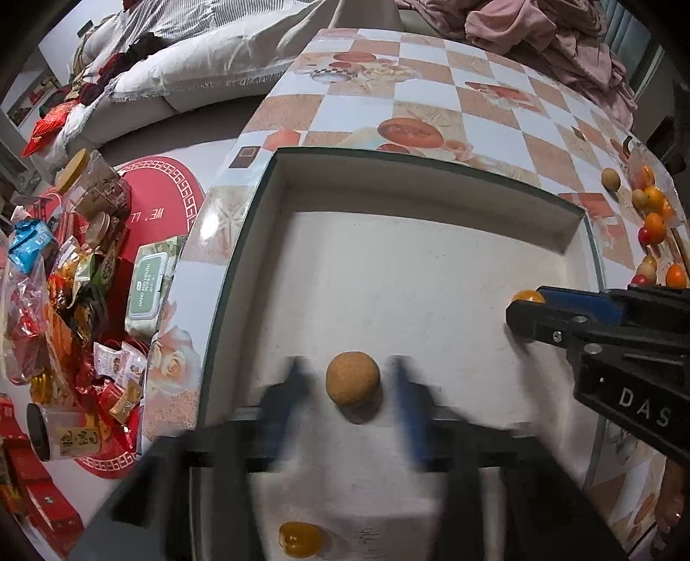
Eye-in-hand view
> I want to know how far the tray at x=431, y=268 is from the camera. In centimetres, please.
About 14.3 cm
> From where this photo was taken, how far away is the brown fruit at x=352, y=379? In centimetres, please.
About 10.6 cm
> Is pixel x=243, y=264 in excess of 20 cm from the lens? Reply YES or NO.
NO
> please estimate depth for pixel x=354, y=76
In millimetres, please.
About 212 mm
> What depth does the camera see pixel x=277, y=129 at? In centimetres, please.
About 18.7 cm
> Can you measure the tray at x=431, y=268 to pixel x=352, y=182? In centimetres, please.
About 7.0 cm
